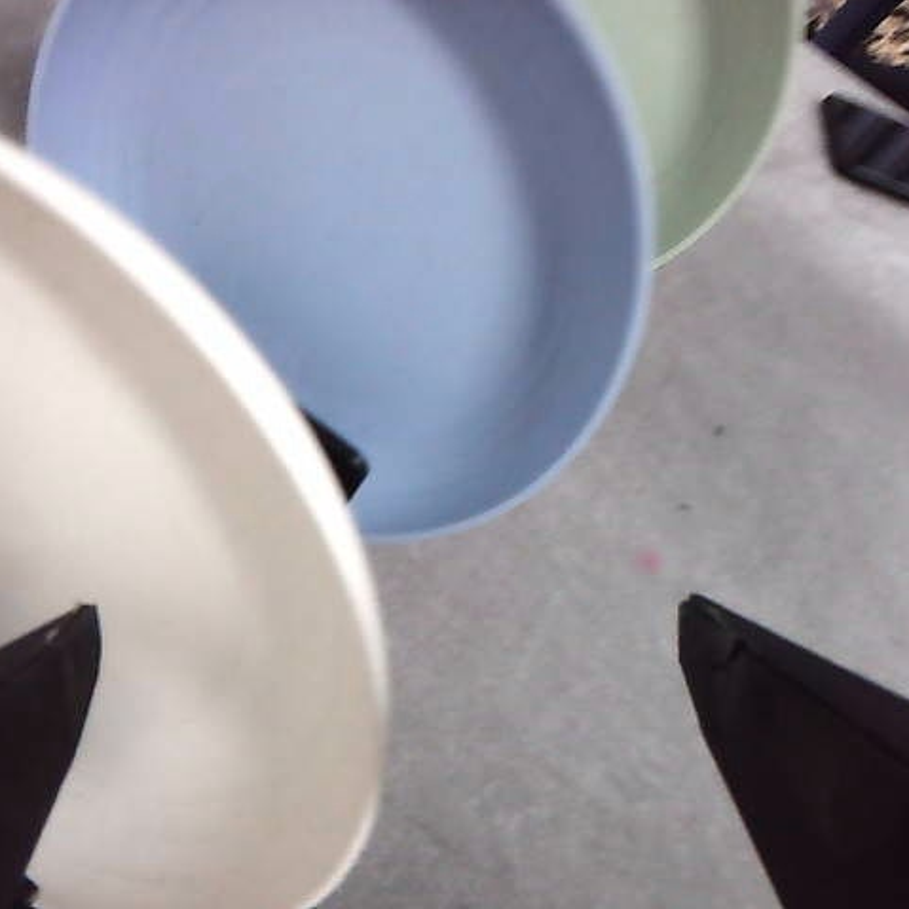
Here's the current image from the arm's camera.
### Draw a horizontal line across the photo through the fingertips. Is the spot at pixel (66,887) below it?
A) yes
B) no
A

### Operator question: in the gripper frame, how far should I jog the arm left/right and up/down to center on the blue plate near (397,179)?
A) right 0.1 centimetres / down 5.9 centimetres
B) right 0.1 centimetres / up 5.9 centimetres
B

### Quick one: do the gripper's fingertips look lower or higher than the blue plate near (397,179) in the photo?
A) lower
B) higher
A

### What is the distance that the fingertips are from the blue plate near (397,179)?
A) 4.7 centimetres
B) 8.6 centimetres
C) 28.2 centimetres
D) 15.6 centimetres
D

